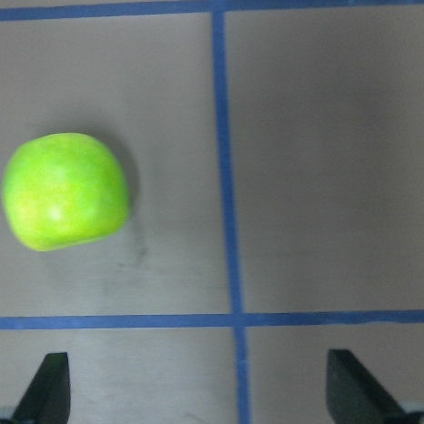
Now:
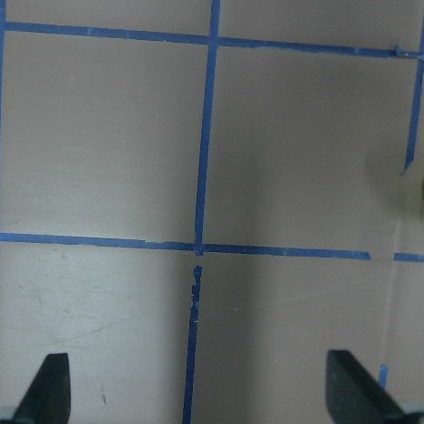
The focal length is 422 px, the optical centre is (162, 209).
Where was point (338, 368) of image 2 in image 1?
on the gripper
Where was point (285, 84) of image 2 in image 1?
out of view
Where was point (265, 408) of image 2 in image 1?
out of view
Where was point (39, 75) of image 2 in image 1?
[291, 72]
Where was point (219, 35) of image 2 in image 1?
out of view
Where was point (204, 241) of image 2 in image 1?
out of view
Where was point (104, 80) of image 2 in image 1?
[389, 71]
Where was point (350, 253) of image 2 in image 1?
out of view
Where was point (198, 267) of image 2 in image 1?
out of view
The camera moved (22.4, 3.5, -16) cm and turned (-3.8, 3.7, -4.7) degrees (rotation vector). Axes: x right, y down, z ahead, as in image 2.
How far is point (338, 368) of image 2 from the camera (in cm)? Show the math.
In image 1: it moves with the camera, so can't triangulate
Depth: about 13.3 cm
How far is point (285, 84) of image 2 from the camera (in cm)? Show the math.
In image 1: out of view, so can't triangulate
Depth: about 48.4 cm
